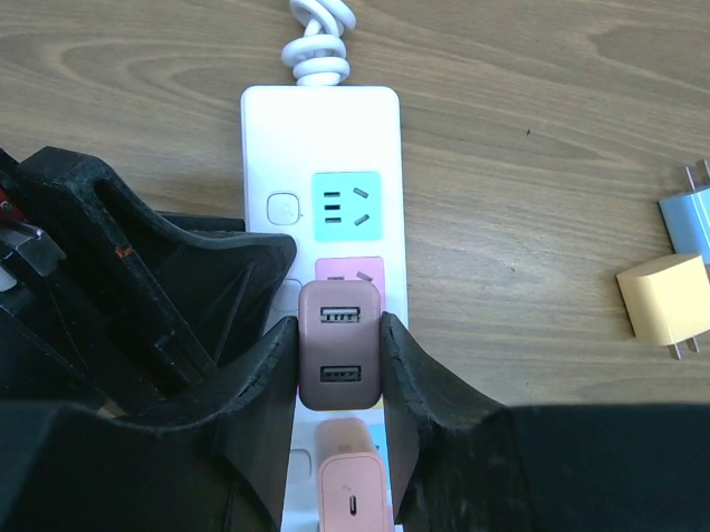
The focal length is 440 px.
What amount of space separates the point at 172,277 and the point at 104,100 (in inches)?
6.07

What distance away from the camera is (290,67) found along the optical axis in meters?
0.229

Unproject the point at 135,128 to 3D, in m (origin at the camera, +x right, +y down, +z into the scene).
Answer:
(-0.117, -0.073, 0.234)

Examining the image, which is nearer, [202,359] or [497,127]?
[202,359]

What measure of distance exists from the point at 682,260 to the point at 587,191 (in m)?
0.064

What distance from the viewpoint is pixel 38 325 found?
0.098 m

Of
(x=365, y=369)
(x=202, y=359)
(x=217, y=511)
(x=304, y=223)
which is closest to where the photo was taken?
(x=217, y=511)

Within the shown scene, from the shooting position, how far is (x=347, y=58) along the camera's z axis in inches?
9.80

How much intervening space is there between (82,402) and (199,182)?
0.477 feet

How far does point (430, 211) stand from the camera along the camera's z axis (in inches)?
9.99

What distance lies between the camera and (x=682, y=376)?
0.894 feet

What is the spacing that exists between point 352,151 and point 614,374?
20.8cm

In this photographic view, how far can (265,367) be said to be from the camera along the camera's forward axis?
0.321ft

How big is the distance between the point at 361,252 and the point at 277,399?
14.2 centimetres

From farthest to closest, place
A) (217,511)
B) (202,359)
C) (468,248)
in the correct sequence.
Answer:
(468,248) > (202,359) > (217,511)

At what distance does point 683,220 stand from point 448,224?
0.137m

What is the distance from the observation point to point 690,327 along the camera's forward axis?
243 millimetres

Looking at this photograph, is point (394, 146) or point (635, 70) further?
point (635, 70)

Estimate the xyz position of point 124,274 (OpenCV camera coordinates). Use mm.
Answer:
(-58, 2, 110)

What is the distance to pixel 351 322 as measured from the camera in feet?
0.448

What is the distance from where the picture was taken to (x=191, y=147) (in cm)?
23.7

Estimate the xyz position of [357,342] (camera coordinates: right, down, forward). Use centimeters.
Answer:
(0.1, 2.0, 11.4)

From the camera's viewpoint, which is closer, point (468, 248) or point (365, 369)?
point (365, 369)
